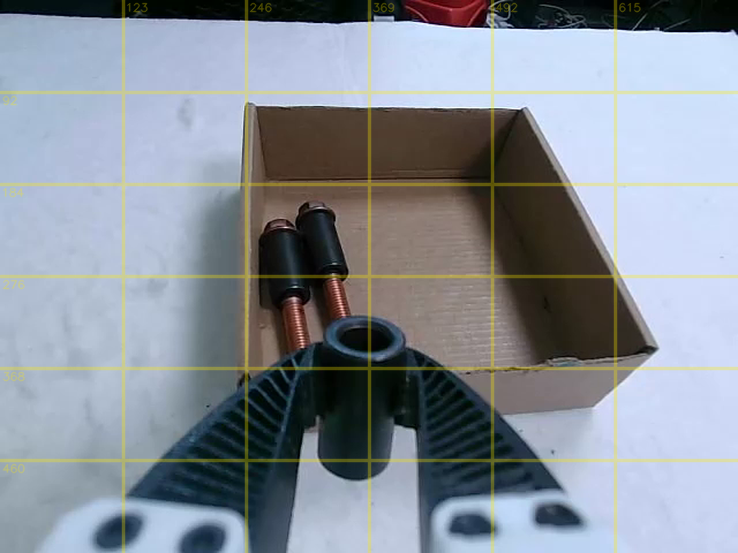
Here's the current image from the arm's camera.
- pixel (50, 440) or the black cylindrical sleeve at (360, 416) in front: black cylindrical sleeve at (360, 416)
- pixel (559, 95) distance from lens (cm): 39
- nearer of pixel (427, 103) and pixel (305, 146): pixel (305, 146)
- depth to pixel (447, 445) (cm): 9
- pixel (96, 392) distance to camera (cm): 21
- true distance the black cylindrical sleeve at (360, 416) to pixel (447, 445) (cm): 4
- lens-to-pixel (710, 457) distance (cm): 22
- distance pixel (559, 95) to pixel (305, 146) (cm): 21
